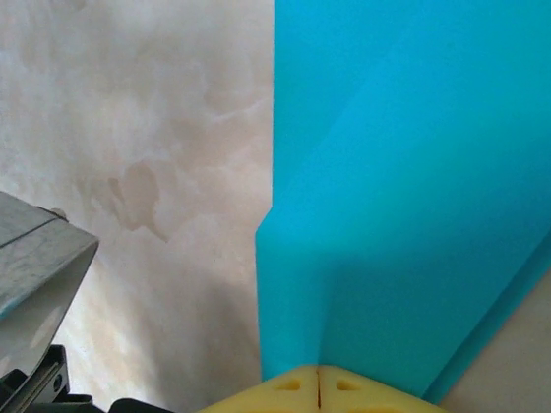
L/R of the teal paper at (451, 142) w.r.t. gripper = right
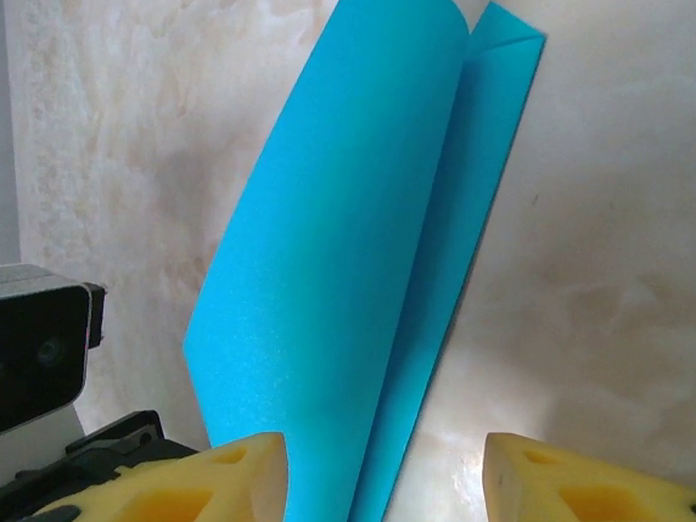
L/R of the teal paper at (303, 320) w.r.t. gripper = left
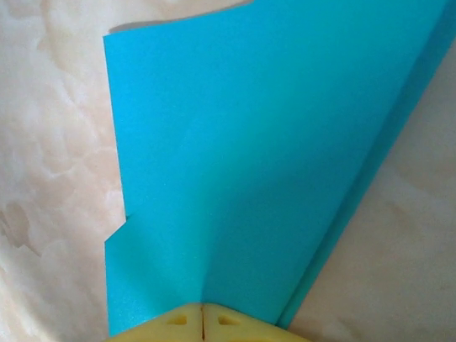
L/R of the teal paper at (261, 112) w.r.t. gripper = right
